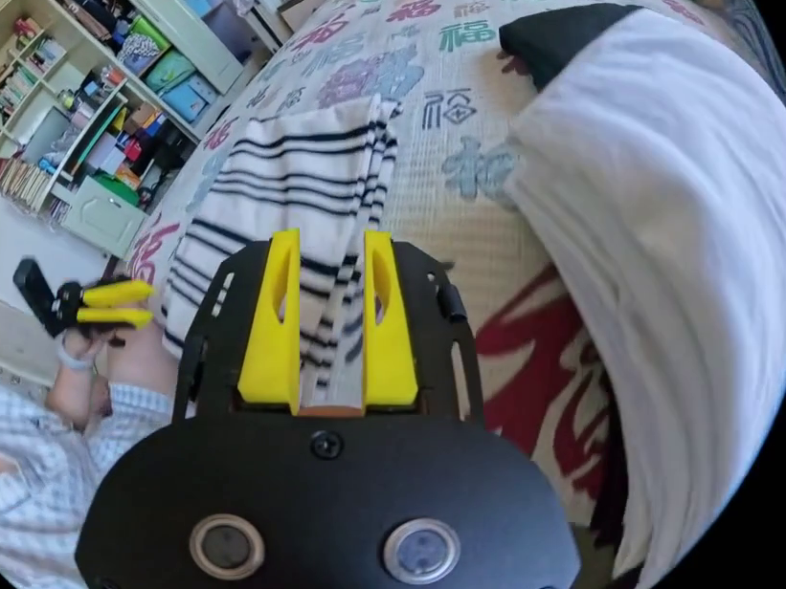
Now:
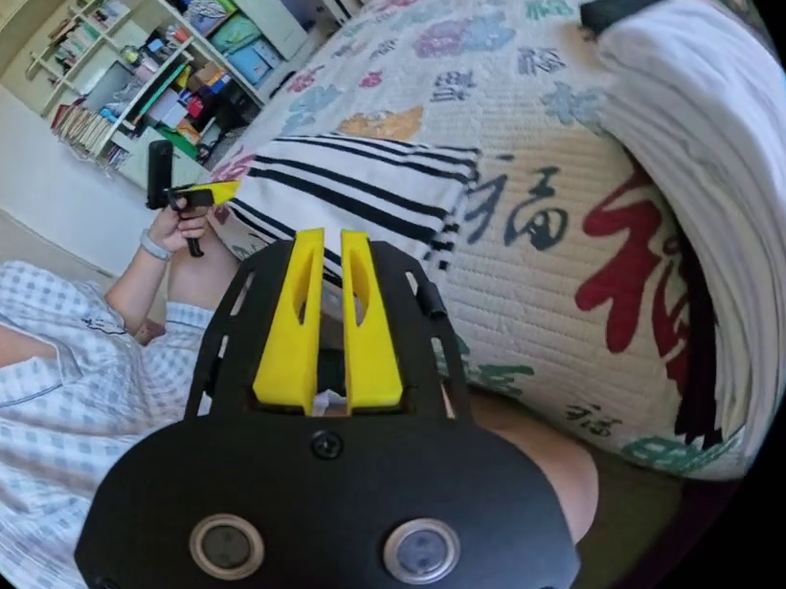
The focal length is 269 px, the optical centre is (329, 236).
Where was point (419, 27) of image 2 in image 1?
[328, 70]
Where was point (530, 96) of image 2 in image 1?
[431, 160]
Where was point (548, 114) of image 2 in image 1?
[448, 186]
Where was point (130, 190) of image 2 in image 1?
[74, 243]
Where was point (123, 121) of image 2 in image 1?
[61, 172]
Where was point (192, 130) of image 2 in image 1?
[132, 175]
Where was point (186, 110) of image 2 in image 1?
[124, 154]
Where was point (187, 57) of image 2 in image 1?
[121, 100]
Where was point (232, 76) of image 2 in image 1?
[167, 116]
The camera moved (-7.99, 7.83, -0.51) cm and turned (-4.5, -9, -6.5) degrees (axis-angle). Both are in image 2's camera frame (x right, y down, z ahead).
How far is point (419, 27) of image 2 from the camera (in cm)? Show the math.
In image 1: (328, 70)
Lens distortion: too large to triangulate
Depth by eye ~ 43.8 cm
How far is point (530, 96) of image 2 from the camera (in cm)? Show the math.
In image 1: (431, 160)
Lens distortion: too large to triangulate
Depth by eye ~ 22.7 cm
